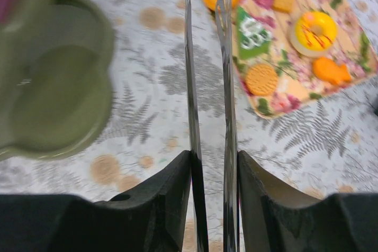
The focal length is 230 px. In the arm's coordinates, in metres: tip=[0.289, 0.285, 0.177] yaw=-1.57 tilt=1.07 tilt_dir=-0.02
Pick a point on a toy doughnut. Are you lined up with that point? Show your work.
Toy doughnut: at (312, 31)
Spot straight below the gripper: (210, 164)
Offset right in the image ≈ 0.147 m
Offset up in the image ≈ 0.187 m
Image right, in the arm's axes = (cos(yaw), sin(yaw)) = (cos(-1.57), sin(-1.57)) = (0.001, -1.000)
Image up, in the arm's axes = (-sin(yaw), cos(yaw)) = (1.000, 0.001)
Move = offset right × image right + offset up × image up = 0.147 × (0.001, -1.000) + 0.187 × (1.000, 0.001) = (0.187, -0.147) m
New position = tip + move = (0.289, 0.285) + (0.187, -0.147) = (0.476, 0.138) m
Distance to move = √(0.187² + (-0.147)²) = 0.238 m
Lined up (within 0.02 m)? 0.238 ≥ 0.02, so no
